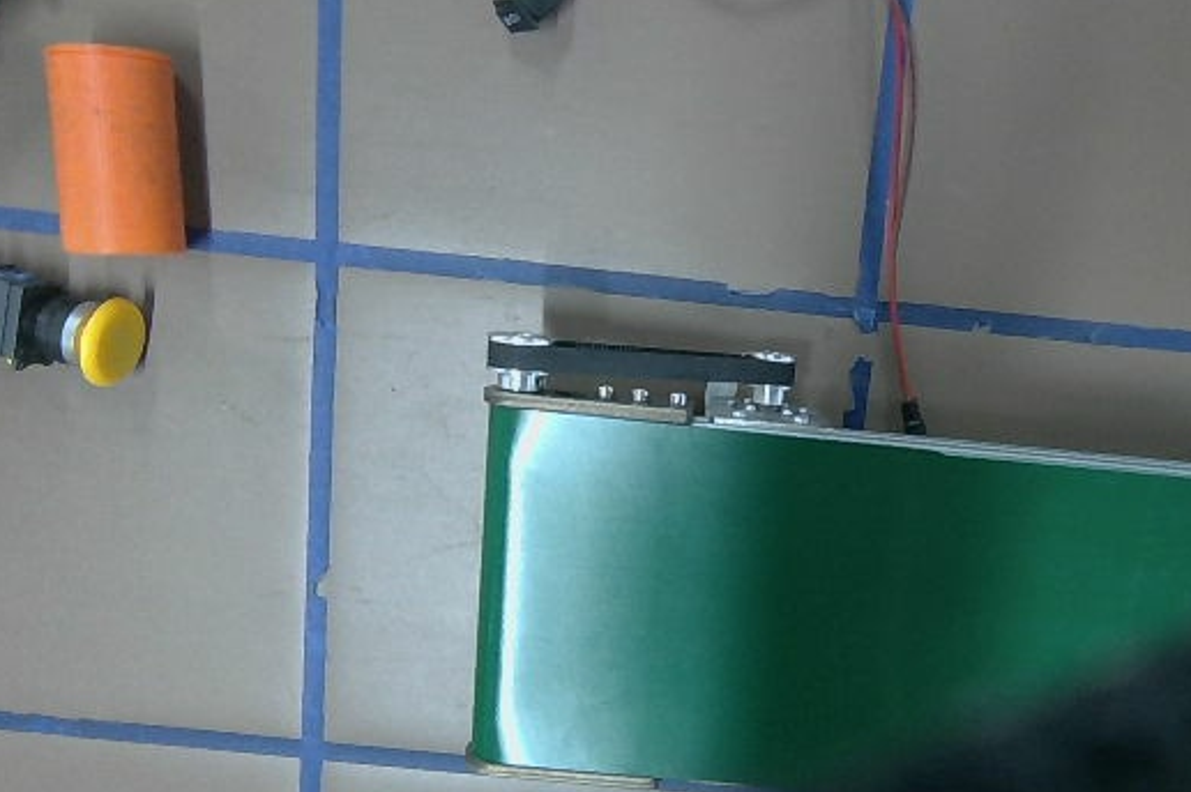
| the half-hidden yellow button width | 3.5 cm. |
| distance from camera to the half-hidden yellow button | 45.8 cm. |
